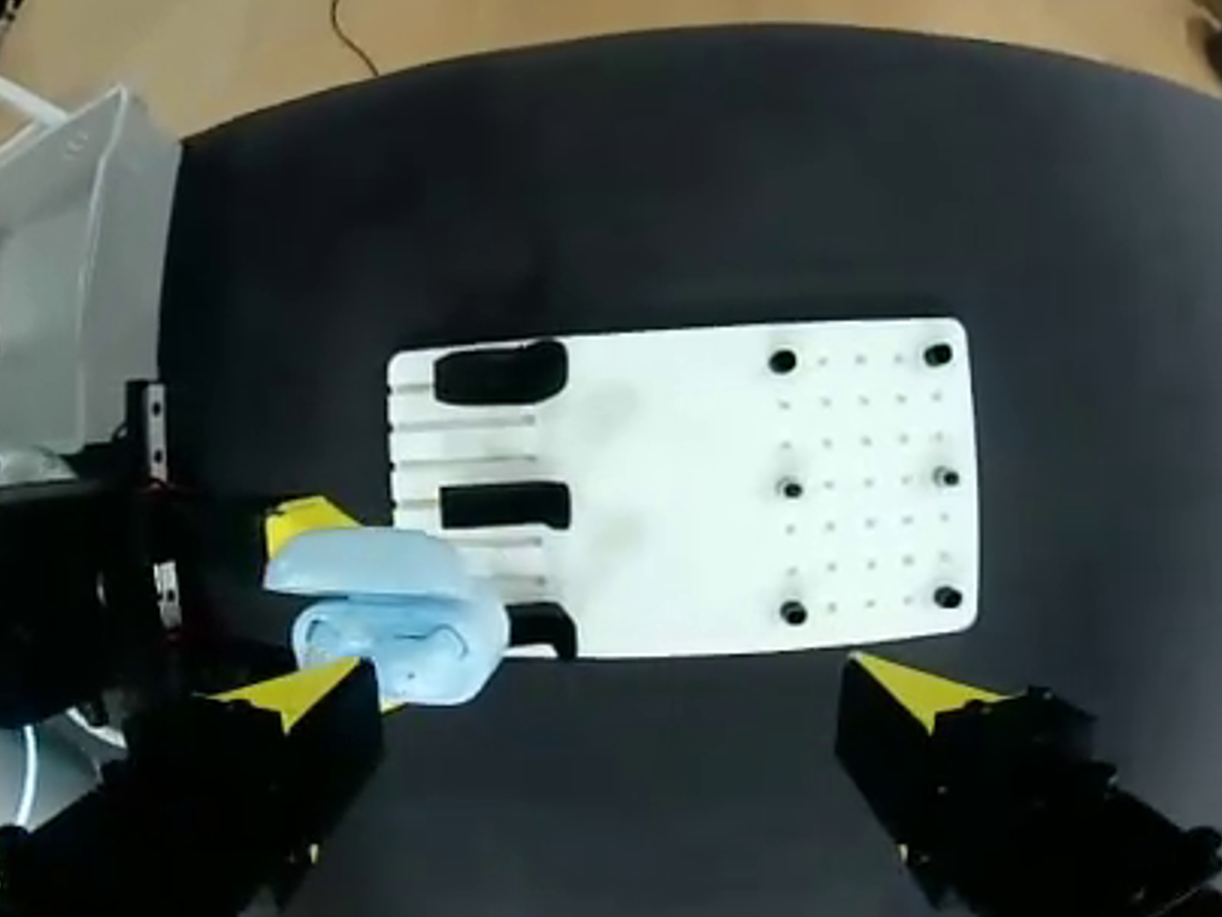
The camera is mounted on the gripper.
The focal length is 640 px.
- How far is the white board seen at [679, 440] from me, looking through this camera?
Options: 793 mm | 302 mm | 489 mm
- 302 mm
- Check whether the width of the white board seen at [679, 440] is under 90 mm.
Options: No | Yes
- No
